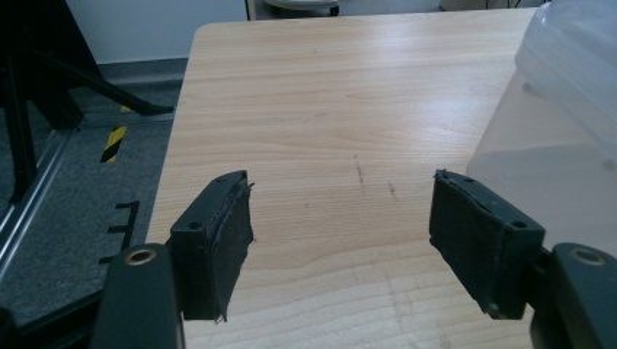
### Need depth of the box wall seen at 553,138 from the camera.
6.6 in

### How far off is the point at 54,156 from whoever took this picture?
41.7 in

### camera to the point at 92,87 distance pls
42.5 in

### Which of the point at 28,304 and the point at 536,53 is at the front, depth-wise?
The point at 536,53

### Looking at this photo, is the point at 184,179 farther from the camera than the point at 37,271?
Nope

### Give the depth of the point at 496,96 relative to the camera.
12.2 in

